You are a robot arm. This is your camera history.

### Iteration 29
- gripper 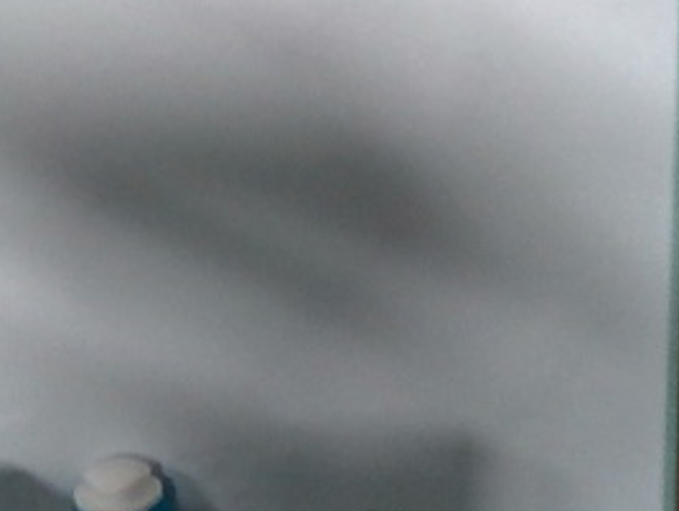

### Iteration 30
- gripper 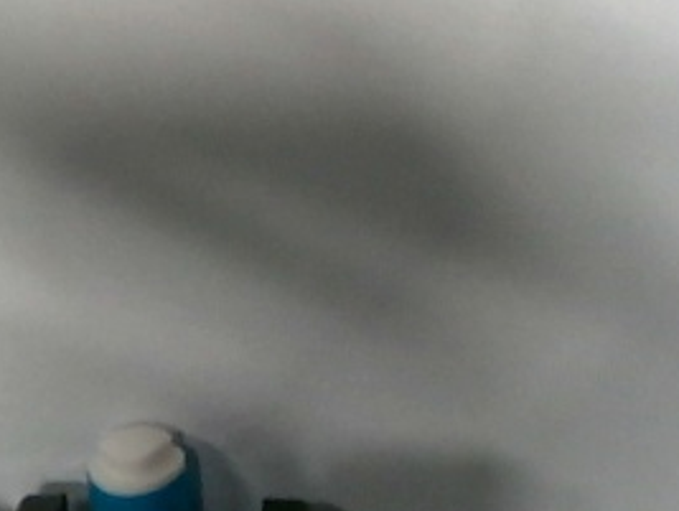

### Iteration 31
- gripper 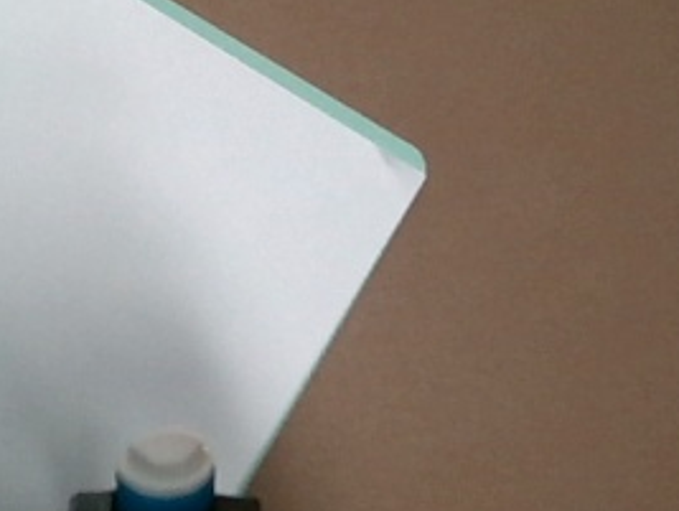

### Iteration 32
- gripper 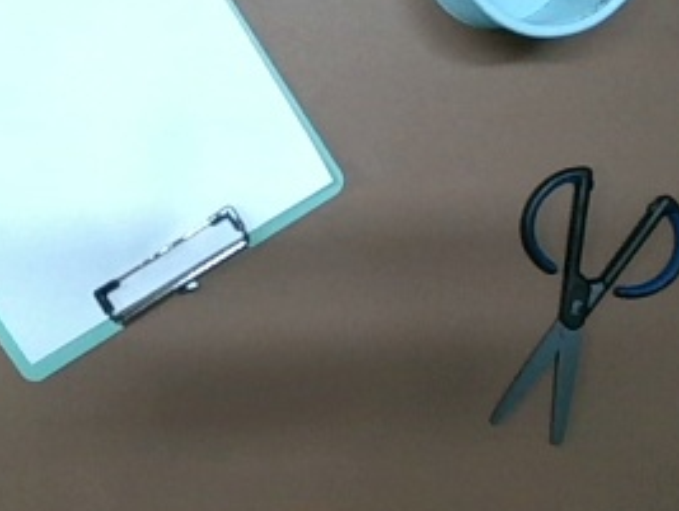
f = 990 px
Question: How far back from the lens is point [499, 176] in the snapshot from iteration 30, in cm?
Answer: 15.1 centimetres

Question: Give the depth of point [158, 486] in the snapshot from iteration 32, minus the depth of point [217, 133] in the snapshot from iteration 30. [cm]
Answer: 44.6 centimetres

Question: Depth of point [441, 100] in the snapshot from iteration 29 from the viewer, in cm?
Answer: 16.1 centimetres

